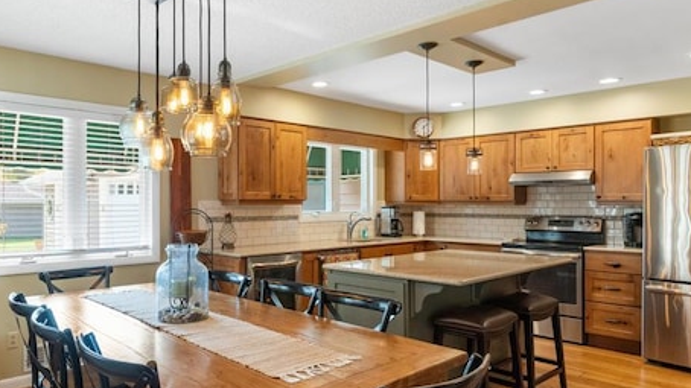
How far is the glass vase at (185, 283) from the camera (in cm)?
240.4
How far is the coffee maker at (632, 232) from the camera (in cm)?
496.5
